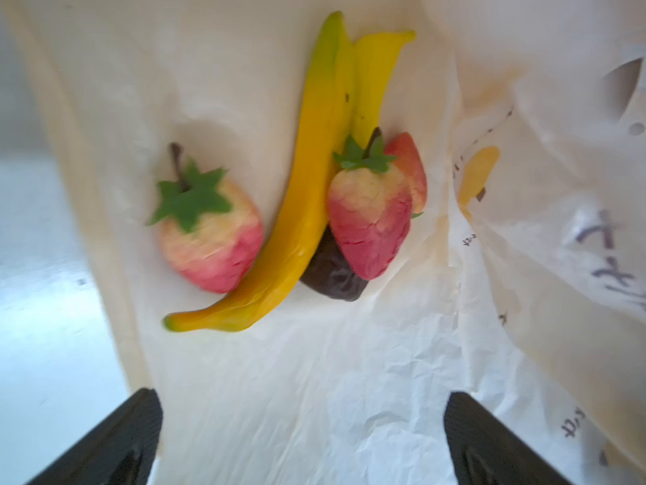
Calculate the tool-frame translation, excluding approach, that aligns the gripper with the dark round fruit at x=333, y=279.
Go 2 cm to the right and 3 cm down.

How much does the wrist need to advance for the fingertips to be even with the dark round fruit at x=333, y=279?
11 cm or so.

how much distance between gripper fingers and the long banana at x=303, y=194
approx 13 cm

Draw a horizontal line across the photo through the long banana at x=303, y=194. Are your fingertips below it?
Yes.

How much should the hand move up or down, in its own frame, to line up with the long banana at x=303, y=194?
For the arm to point straight at the long banana at x=303, y=194, its up/down shift in the end effector's frame is 3 cm up.

